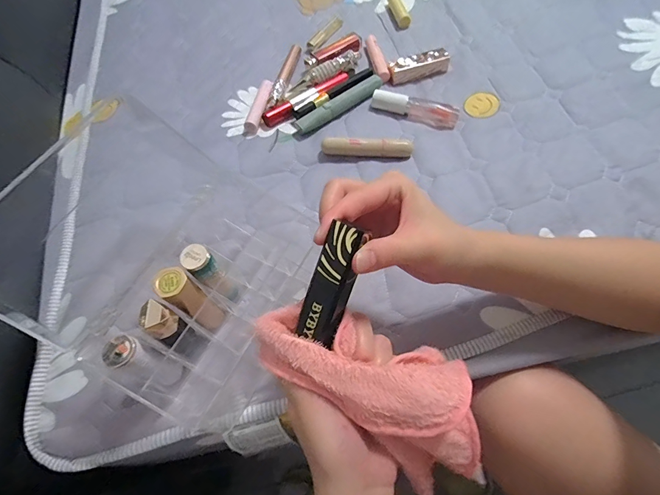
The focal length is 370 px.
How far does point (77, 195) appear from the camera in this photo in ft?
1.43

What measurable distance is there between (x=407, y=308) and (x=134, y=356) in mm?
229

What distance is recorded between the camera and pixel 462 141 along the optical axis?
1.434 feet

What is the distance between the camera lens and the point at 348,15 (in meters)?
0.57

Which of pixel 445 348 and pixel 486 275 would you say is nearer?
pixel 486 275

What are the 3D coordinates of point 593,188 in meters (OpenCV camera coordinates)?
(0.277, -0.062, 0.390)

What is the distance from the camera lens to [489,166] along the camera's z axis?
0.41 meters

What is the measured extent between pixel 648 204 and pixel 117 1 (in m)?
0.81

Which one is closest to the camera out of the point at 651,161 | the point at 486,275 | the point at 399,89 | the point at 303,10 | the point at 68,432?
the point at 486,275

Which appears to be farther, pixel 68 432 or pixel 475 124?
pixel 475 124

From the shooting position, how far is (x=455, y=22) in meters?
0.54

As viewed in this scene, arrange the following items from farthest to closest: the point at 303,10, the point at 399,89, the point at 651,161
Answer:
1. the point at 303,10
2. the point at 399,89
3. the point at 651,161

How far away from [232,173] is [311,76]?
0.571ft

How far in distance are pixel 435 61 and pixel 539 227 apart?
0.26m

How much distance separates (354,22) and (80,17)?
457 mm

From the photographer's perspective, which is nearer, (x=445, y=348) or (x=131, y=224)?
(x=445, y=348)

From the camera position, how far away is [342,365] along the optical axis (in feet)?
0.65

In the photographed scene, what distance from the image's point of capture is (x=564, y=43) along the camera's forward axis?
0.51 meters

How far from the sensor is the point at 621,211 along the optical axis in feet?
1.24

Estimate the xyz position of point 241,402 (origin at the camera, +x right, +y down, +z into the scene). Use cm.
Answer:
(-7.7, 13.5, 32.2)

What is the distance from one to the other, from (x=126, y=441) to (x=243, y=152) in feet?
1.03

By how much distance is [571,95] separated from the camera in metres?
0.46

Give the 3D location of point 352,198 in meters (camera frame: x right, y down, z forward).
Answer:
(0.013, -0.029, 0.221)
